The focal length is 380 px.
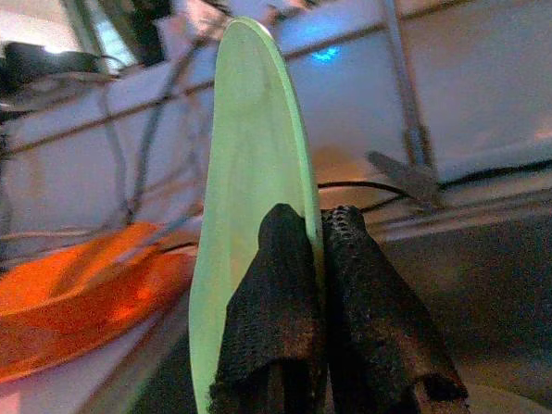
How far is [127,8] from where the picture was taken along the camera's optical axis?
1.613ft

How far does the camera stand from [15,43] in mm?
572

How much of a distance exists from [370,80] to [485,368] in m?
0.33

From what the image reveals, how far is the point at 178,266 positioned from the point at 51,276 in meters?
0.16

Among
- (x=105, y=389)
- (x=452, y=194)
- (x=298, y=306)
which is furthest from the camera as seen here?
(x=452, y=194)

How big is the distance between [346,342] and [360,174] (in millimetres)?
394

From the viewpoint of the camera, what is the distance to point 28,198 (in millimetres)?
563

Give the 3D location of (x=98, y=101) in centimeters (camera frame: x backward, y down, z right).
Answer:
(-47.5, -13.5, -22.6)

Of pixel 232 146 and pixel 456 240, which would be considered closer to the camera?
pixel 232 146

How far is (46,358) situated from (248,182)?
26.5cm

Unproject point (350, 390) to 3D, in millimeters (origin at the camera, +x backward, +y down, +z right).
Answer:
(-62, 31, 13)

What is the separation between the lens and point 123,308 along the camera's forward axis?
1.199 ft

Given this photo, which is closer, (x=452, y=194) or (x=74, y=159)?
(x=452, y=194)

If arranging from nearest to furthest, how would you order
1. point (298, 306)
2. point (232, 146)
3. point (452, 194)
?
point (298, 306) < point (232, 146) < point (452, 194)

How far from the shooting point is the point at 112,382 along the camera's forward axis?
0.28 metres

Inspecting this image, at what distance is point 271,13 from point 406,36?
142 millimetres

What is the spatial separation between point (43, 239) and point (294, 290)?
63.6 cm

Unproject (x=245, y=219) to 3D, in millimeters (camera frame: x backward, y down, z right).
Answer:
(-195, 7, -16)

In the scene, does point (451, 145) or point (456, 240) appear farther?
point (451, 145)

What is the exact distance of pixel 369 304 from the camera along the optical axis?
62mm

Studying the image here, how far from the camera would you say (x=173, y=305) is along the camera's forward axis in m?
0.37

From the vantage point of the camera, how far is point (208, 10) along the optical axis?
453 mm

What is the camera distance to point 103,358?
311mm
